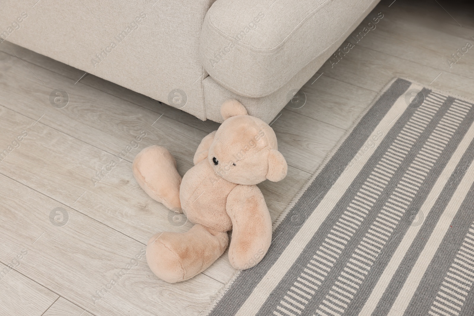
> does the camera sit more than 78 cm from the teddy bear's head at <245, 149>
Yes
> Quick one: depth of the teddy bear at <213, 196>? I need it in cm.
129 cm, roughly.
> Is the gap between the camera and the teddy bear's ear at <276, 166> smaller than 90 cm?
No
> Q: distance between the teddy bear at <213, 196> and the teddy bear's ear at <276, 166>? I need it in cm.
Looks like 15 cm.
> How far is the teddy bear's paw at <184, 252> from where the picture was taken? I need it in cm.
Maybe 122 cm.
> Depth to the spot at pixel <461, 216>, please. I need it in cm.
Around 135 cm.
